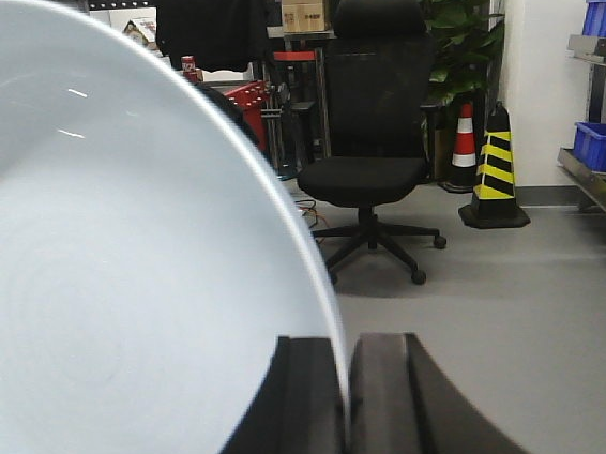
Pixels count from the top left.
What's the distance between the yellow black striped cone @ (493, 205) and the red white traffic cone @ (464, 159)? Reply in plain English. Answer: I get 62.5 centimeters.
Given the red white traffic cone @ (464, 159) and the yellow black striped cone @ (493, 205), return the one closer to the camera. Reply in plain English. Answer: The yellow black striped cone is closer.
